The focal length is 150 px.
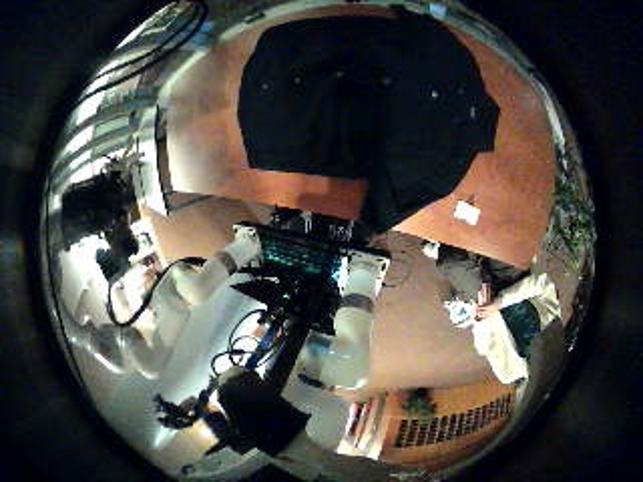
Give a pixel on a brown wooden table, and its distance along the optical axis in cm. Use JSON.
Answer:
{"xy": [201, 141], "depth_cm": 39.8}

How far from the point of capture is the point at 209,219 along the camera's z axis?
1874 mm

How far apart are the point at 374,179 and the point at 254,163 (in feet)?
1.01

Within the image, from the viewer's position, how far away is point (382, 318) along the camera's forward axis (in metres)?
1.48

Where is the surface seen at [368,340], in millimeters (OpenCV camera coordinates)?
(106, 210, 261)

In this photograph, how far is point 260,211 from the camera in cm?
140.6

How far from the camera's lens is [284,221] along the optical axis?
57.8 centimetres

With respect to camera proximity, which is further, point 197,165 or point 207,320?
point 207,320

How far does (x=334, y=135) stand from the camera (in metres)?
0.27

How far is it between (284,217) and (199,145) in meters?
0.43

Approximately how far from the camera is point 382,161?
26.1 cm

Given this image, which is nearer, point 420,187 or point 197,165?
point 420,187

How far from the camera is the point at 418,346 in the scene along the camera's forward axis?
147.8 centimetres

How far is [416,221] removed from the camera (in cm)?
29.1

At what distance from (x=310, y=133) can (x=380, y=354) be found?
2.72 metres

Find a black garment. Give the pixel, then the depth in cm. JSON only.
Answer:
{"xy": [372, 111], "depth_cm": 22.2}

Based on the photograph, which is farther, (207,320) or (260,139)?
(207,320)

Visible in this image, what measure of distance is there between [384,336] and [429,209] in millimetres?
1978

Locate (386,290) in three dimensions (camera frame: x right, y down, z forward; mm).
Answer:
(661, 498, 1299)
